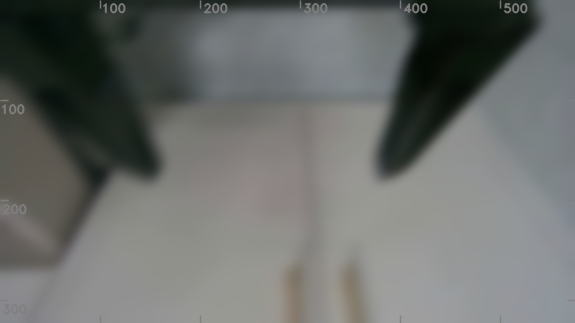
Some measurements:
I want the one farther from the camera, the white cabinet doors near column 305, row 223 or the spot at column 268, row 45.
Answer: The spot at column 268, row 45.
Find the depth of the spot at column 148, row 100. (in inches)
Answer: 30.4 inches.
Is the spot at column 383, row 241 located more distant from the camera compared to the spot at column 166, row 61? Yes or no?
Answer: No.
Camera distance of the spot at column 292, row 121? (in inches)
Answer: 25.1 inches.
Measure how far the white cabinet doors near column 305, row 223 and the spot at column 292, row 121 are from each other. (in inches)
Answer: 10.1 inches.
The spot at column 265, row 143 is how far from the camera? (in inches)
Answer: 23.4 inches.
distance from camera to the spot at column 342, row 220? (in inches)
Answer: 18.4 inches.
